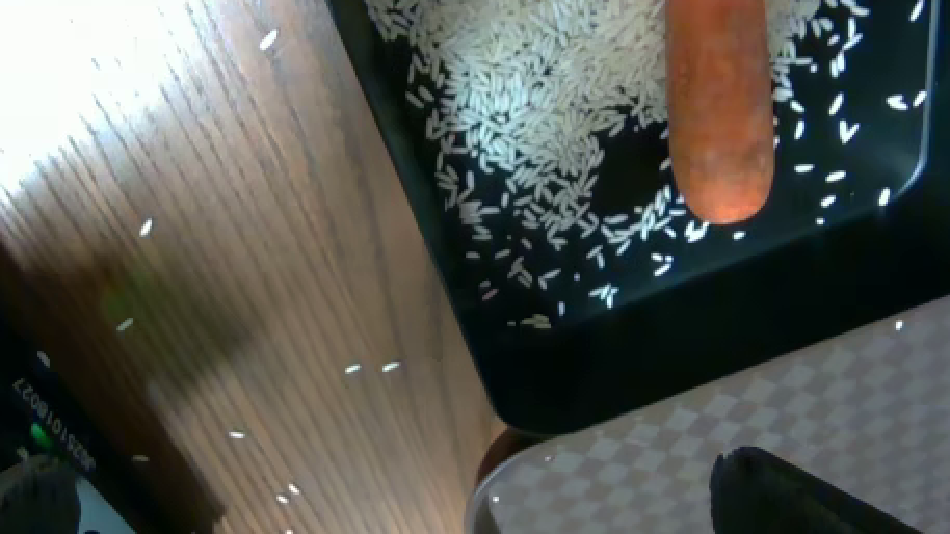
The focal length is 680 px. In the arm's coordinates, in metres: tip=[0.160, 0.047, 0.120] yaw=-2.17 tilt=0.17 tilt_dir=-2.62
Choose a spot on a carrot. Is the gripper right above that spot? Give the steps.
Carrot: pixel (720, 113)
Spot straight below the gripper: (328, 142)
Error right in the picture ≈ 0.108 m
Error up in the picture ≈ 0.016 m
Picture right, in the arm's axes = (cos(yaw), sin(yaw)) = (cos(-2.17), sin(-2.17)) = (-0.564, -0.826)
Picture up, in the arm's axes = (-sin(yaw), cos(yaw)) = (0.826, -0.564)
Move = error right × picture right + error up × picture up = 0.108 × (-0.564, -0.826) + 0.016 × (0.826, -0.564) = (-0.048, -0.098) m
Goal = tip + move = (0.160, 0.047) + (-0.048, -0.098) = (0.112, -0.051) m
Distance to move = √((-0.048)² + (-0.098)²) = 0.109 m
Lined up (within 0.02 m)? 0.109 ≥ 0.02, so no
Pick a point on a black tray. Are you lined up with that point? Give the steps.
Black tray: pixel (768, 291)
Spot straight below the gripper: (328, 142)
Error right in the picture ≈ 0.155 m
Error up in the picture ≈ -0.059 m
Picture right, in the arm's axes = (cos(yaw), sin(yaw)) = (cos(-2.17), sin(-2.17)) = (-0.564, -0.826)
Picture up, in the arm's axes = (-sin(yaw), cos(yaw)) = (0.826, -0.564)
Move = error right × picture right + error up × picture up = 0.155 × (-0.564, -0.826) + (-0.059) × (0.826, -0.564) = (-0.136, -0.095) m
Goal = tip + move = (0.160, 0.047) + (-0.136, -0.095) = (0.024, -0.048) m
Distance to move = √((-0.136)² + (-0.095)²) = 0.166 m
Lined up (within 0.02 m)? 0.166 ≥ 0.02, so no
